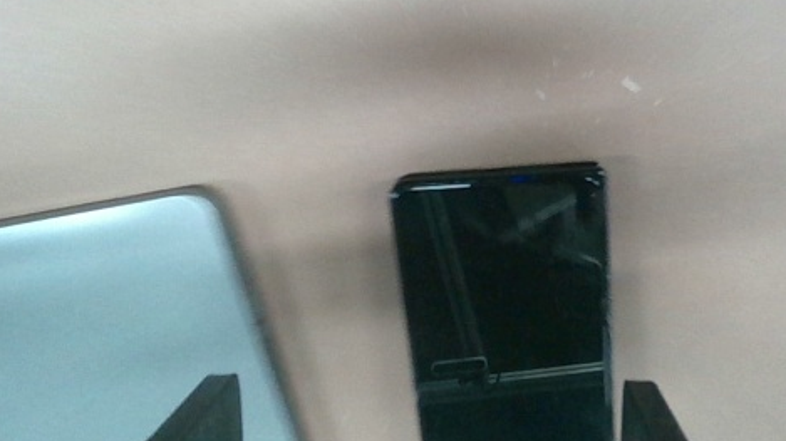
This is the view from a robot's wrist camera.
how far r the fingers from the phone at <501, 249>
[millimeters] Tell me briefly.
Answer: approx 65 mm
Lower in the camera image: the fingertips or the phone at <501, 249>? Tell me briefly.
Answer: In the camera image, the fingertips appear lower than the phone at <501, 249>.
